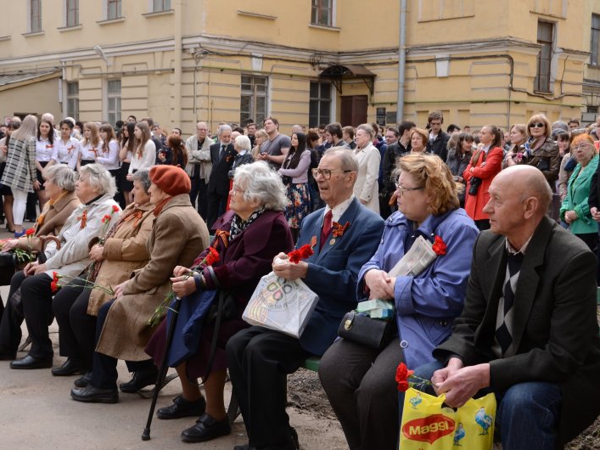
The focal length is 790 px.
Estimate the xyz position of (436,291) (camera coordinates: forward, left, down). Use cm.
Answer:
(380, -66, 32)

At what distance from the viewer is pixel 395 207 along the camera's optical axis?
1162 centimetres

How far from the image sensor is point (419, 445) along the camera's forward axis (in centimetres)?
321

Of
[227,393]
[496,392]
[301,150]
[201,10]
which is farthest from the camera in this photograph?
[201,10]

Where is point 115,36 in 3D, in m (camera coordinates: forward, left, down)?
(24.41, 5.73, -5.85)

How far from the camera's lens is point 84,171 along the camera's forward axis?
6.25 meters

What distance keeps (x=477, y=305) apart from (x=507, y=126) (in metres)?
19.3

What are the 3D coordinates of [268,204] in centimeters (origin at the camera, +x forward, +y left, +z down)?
(488, 19, -13)

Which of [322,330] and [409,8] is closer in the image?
[322,330]

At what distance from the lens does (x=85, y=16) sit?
83.7 ft

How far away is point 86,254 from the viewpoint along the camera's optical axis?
6058mm

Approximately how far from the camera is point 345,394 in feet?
12.9

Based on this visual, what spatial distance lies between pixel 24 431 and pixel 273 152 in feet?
29.1

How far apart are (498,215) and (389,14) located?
21903 millimetres

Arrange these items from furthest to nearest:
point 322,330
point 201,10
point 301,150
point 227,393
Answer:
point 201,10 → point 301,150 → point 227,393 → point 322,330

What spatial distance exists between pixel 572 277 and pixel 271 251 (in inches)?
80.6

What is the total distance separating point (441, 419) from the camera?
3.20 m

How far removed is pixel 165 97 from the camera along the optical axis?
2291 centimetres

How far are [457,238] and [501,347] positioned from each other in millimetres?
644

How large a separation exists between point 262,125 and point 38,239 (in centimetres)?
1729

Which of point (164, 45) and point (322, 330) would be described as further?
point (164, 45)

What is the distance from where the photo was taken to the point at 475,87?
22322 mm

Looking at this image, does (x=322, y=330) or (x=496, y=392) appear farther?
(x=322, y=330)
